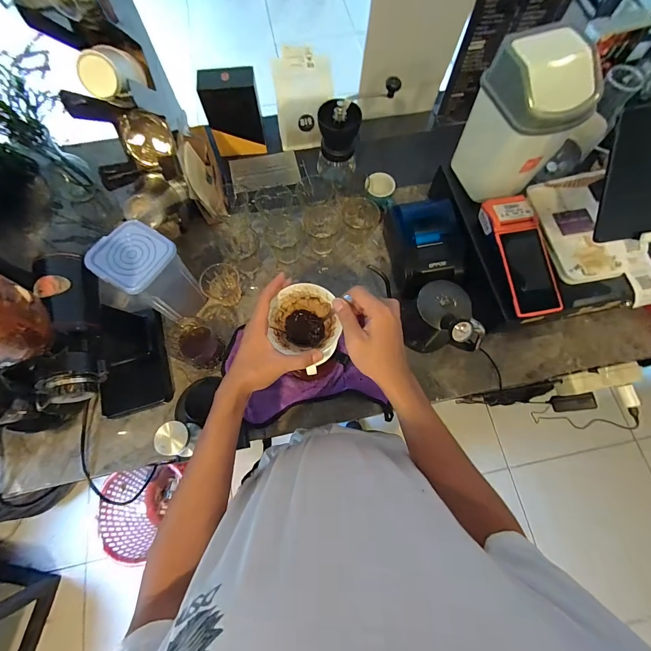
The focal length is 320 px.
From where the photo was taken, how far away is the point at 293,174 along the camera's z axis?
28.84 inches

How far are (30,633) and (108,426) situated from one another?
1.309m

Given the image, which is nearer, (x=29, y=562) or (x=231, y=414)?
(x=231, y=414)

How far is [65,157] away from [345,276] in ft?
2.128

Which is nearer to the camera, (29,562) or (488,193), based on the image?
(488,193)

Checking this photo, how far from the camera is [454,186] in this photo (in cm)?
63.7

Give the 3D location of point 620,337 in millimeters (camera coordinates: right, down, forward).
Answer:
(594, 24, 641)

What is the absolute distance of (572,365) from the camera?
2.006ft

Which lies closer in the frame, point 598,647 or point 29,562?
point 598,647

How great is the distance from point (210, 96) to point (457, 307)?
654 mm

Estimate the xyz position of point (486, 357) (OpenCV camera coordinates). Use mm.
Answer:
(312, 63, 618)

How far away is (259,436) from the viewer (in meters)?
0.584

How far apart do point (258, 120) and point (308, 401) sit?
63.5 cm

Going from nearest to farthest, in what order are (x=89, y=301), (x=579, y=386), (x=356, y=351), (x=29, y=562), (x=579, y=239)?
(x=356, y=351)
(x=89, y=301)
(x=579, y=239)
(x=579, y=386)
(x=29, y=562)

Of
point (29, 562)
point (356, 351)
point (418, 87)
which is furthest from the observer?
point (29, 562)

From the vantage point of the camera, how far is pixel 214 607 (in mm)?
210

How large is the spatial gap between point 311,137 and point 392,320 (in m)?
0.623

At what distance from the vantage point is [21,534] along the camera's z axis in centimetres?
128.1

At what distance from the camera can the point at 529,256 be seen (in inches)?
25.46

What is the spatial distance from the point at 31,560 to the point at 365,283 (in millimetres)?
1715

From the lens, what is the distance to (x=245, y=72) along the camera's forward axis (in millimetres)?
653

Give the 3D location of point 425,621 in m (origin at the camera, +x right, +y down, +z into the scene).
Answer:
(0.056, 0.165, 0.178)

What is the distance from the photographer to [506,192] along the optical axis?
57.2 cm
